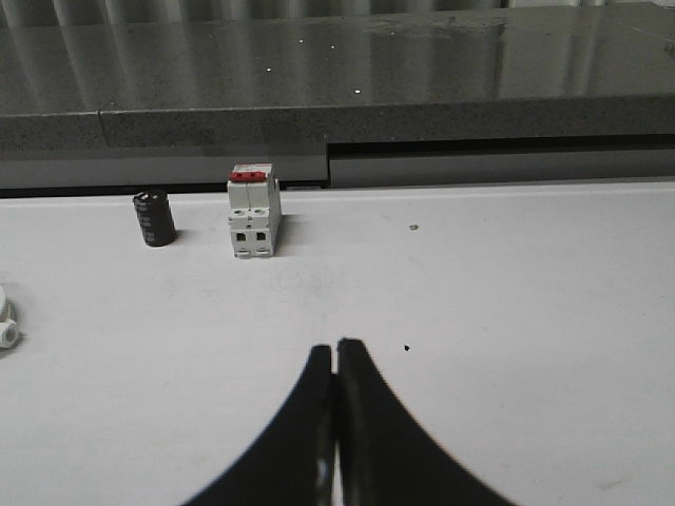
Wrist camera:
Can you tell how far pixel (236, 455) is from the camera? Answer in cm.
~28.9 centimetres
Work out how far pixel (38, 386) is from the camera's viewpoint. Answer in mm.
~343 millimetres
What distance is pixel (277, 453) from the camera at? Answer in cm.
~7.2 centimetres
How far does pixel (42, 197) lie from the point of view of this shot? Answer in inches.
~23.7 inches
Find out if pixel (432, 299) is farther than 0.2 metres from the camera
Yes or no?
yes
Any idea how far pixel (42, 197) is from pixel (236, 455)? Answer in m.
~0.454 metres
